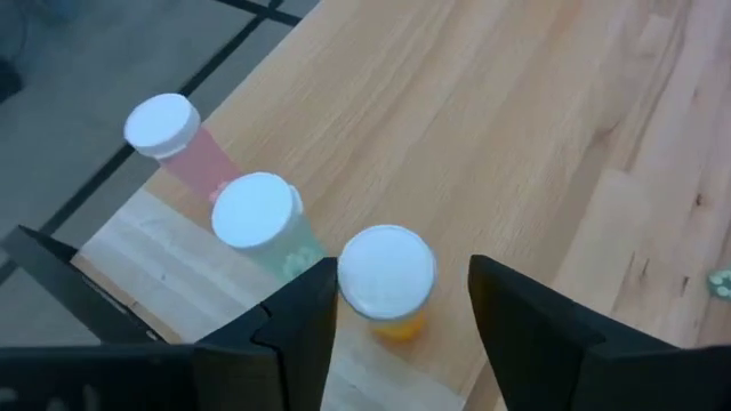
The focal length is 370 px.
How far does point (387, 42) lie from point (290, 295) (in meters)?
0.198

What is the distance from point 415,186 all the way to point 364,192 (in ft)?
0.082

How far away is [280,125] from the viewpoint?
0.215 metres

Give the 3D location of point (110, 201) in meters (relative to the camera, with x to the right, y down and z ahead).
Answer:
(-1.065, -0.030, 1.508)

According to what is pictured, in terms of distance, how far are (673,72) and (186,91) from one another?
1.853 metres

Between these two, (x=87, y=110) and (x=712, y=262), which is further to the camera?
(x=87, y=110)

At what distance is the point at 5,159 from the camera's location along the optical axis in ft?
5.700

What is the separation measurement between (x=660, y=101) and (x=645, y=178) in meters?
0.094

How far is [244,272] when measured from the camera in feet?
0.575

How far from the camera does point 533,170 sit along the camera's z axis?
0.176 meters

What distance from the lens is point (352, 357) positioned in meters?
0.151

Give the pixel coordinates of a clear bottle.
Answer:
[257, 214]

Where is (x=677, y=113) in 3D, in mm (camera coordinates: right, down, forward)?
(290, -89, 343)

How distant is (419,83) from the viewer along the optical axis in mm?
212

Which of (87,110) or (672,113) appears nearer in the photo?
(672,113)

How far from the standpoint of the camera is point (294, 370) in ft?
0.215

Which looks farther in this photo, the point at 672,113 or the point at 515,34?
the point at 672,113

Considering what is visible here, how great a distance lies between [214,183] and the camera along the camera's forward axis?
0.558ft
